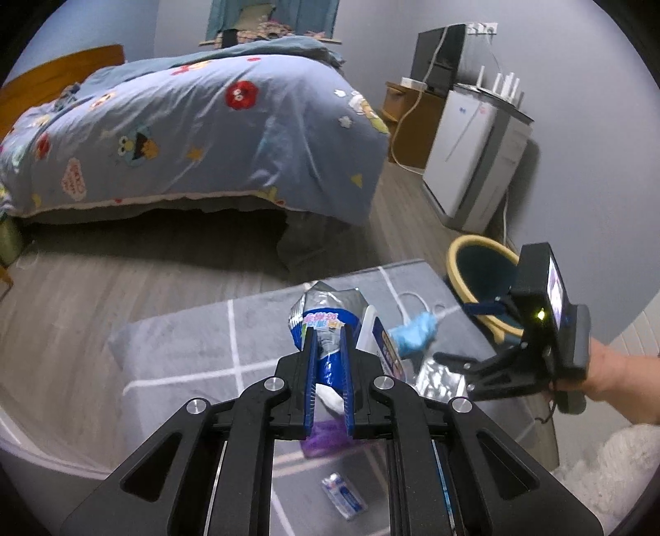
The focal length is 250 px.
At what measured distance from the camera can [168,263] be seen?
25.65 inches

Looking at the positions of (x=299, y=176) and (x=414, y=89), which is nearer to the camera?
(x=299, y=176)

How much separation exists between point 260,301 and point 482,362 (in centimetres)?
28.9

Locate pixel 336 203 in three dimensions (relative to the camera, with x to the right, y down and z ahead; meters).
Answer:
(0.015, -0.161, 0.585)

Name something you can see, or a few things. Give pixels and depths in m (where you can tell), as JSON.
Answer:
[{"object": "grey checked ottoman", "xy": [186, 351], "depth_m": 0.276}, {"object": "blue quilt", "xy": [198, 132], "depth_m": 0.467}, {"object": "small blue sachet", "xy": [345, 495]}, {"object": "white appliance", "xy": [474, 153], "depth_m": 0.761}, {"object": "purple wrapper", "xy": [326, 437], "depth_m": 0.220}]

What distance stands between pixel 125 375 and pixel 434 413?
355mm

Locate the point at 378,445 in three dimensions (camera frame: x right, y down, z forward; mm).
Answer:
(54, 196, 235)

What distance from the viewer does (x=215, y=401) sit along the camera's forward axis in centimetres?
24.3

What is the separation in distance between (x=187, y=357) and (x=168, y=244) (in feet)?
1.931

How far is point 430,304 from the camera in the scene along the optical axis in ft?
1.259

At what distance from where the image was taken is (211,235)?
0.759 meters

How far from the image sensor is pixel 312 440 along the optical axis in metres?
0.215

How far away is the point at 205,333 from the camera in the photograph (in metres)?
0.299

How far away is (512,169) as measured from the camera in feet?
2.544

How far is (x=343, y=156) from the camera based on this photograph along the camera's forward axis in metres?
0.517

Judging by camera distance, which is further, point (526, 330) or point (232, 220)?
point (232, 220)

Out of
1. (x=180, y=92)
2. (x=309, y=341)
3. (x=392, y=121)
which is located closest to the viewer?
(x=309, y=341)

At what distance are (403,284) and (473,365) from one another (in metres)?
0.212
